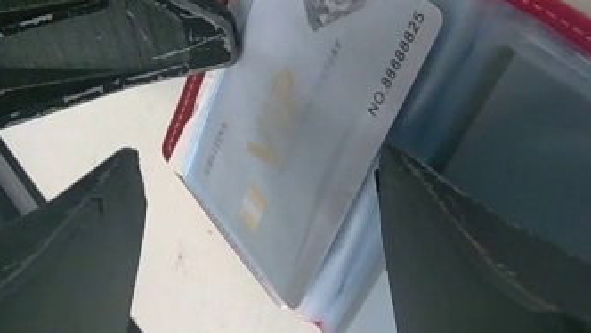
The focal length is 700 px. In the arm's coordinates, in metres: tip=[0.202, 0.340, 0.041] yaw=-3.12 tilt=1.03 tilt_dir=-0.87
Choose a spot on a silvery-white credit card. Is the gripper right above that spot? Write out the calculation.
Silvery-white credit card: at (340, 36)
Where the gripper would land: (334, 144)
Offset right in the picture ≈ 0.001 m
Offset up in the picture ≈ 0.026 m
Picture right, in the arm's axes = (cos(yaw), sin(yaw)) = (cos(-3.12), sin(-3.12)) = (-1.000, -0.022)
Picture up, in the arm's axes = (-sin(yaw), cos(yaw)) = (0.022, -1.000)
Move = offset right × picture right + offset up × picture up = 0.001 × (-1.000, -0.022) + 0.026 × (0.022, -1.000) = (0.000, -0.026) m
Target = tip + move = (0.202, 0.340) + (0.000, -0.026) = (0.202, 0.314) m
Length of the move = √(0.000² + (-0.026)²) = 0.026 m
Lined up (within 0.02 m)? 0.026 ≥ 0.02, so no
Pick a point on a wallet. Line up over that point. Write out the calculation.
Wallet: at (590, 143)
Where the gripper would land: (334, 144)
Offset right in the picture ≈ 0.058 m
Offset up in the picture ≈ 0.011 m
Picture right, in the arm's axes = (cos(yaw), sin(yaw)) = (cos(-3.12), sin(-3.12)) = (-1.000, -0.022)
Picture up, in the arm's axes = (-sin(yaw), cos(yaw)) = (0.022, -1.000)
Move = offset right × picture right + offset up × picture up = 0.058 × (-1.000, -0.022) + 0.011 × (0.022, -1.000) = (-0.058, -0.012) m
Target = tip + move = (0.202, 0.340) + (-0.058, -0.012) = (0.144, 0.328) m
Length of the move = √((-0.058)² + (-0.012)²) = 0.059 m
Lined up before the move (within 0.02 m)? 0.059 ≥ 0.02, so no
